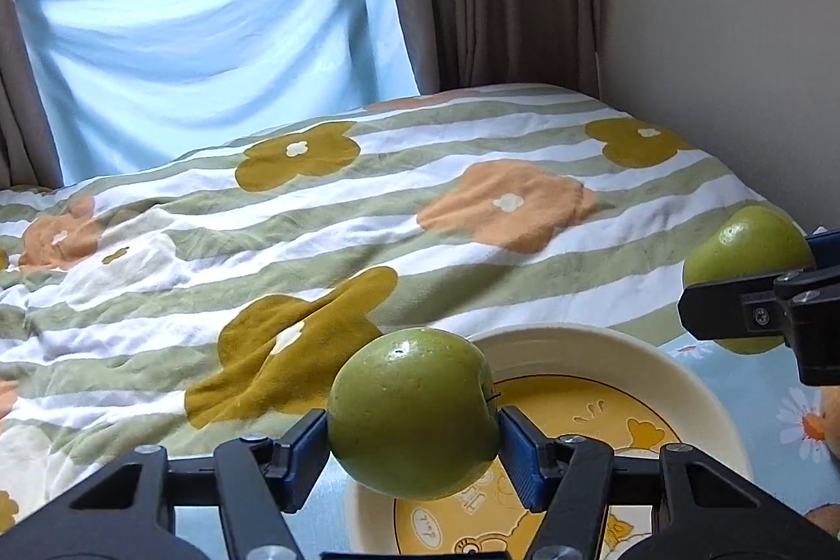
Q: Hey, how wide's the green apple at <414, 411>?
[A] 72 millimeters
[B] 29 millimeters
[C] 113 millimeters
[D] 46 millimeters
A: D
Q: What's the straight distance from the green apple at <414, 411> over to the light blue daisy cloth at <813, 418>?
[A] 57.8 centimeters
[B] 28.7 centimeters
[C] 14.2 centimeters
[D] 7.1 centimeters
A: B
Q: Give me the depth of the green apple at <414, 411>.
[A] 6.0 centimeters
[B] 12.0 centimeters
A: B
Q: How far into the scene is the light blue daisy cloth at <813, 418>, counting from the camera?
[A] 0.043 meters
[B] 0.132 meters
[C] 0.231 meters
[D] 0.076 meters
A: C
